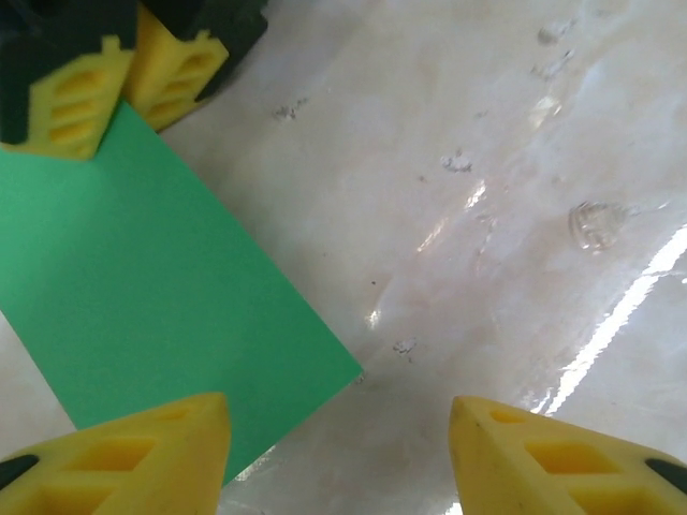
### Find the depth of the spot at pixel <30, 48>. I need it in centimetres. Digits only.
7.5

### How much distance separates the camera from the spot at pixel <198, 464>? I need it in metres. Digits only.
0.076

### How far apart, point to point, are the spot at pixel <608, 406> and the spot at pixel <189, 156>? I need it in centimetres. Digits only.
14.3

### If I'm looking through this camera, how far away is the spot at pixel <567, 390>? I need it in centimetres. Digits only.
11.4

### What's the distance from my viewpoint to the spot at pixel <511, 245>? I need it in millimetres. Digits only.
118

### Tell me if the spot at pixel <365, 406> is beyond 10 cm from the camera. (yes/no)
Yes

